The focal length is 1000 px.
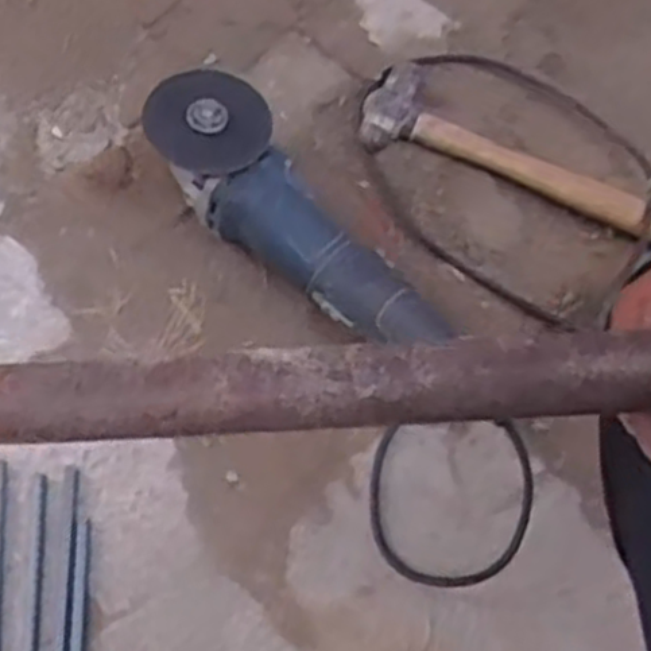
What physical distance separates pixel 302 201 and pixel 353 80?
0.187m

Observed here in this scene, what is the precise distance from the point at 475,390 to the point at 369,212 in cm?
54.8

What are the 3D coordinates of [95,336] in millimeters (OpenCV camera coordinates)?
(-171, 8, 742)

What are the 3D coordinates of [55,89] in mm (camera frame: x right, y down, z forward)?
(-237, -207, 854)

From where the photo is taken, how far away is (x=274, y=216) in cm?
72.6

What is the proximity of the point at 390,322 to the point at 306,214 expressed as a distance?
99 millimetres

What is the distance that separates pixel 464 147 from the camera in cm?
82.6

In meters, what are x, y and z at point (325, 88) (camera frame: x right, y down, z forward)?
(0.000, -0.207, 0.857)

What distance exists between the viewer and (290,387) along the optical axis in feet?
0.867

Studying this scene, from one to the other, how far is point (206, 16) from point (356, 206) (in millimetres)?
260

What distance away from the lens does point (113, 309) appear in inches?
29.81

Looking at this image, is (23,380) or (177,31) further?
(177,31)

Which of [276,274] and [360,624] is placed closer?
[360,624]

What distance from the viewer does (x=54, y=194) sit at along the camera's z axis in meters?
0.792

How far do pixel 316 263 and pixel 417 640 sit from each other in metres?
0.260

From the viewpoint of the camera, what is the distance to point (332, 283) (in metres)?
0.724

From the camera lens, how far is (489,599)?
0.676 meters

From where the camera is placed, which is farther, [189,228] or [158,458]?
[189,228]

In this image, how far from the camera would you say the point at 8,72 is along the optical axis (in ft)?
2.804

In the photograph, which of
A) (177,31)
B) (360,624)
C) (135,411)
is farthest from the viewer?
(177,31)

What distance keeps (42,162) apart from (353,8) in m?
0.324

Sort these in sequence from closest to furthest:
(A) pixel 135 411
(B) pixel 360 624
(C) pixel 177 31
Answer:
(A) pixel 135 411
(B) pixel 360 624
(C) pixel 177 31

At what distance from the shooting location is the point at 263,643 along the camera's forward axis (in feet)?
2.140
